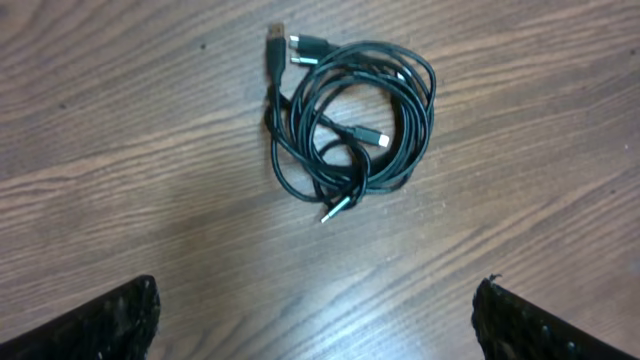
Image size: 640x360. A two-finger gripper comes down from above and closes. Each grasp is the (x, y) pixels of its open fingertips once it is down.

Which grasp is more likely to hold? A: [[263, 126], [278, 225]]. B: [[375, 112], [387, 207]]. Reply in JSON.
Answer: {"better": "B", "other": "finger_hits_object"}

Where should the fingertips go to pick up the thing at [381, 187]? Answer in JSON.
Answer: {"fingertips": [[247, 114], [357, 112]]}

